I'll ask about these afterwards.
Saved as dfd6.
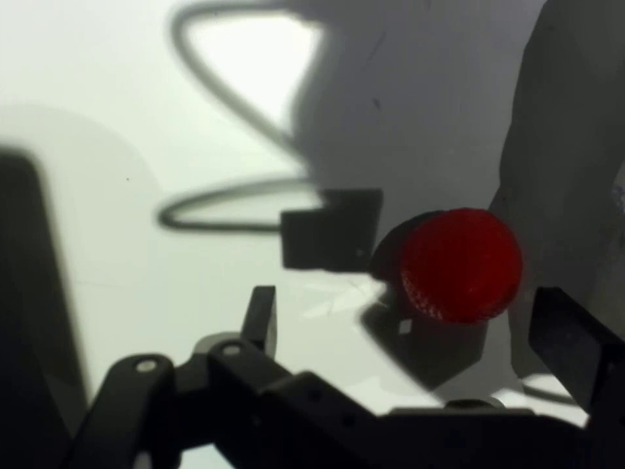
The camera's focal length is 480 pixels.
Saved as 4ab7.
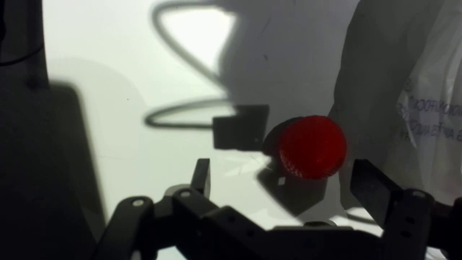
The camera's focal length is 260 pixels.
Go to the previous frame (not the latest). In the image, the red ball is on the right.
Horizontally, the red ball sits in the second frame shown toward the right.
